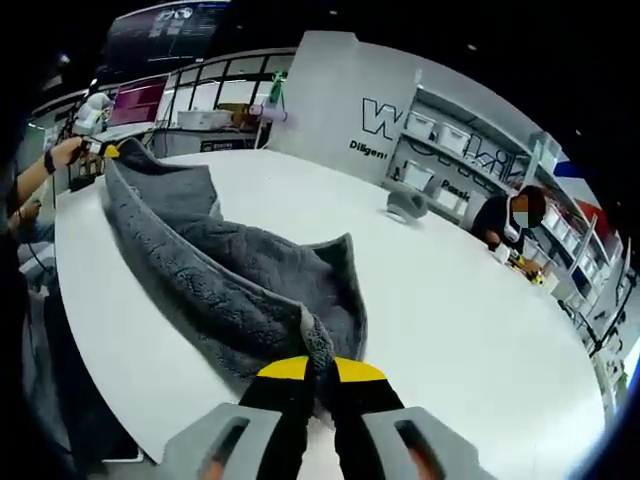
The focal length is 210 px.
I need to know which of the point at [472, 352] and the white table at [460, 300] is farther from the camera.
a) the white table at [460, 300]
b) the point at [472, 352]
a)
What distance is the point at [425, 294] from the camera at?
a) 311 mm
b) 198 mm
a)
Distance of the point at [277, 112] from the lens?
a) 3305 mm
b) 2011 mm
b)
How far back from the point at [316, 367] is the point at [340, 170] along the optical axis?
a) 5030 mm
b) 1284 mm
c) 2542 mm
c)
Work out which of the point at [422, 140] and the point at [365, 353] is closer to the camera.
a) the point at [365, 353]
b) the point at [422, 140]
a)
Give an estimate of the distance between the point at [316, 367] and the point at [472, 352].
a) 131 mm
b) 504 mm
c) 67 mm
d) 257 mm
d)
distance the white table at [460, 300] and the point at [425, 294]
a) 61 mm
b) 145 mm
c) 94 mm
c)
I want to know how far the point at [422, 140] is from the point at [365, 353].
a) 3576 mm
b) 1205 mm
c) 2076 mm
c)
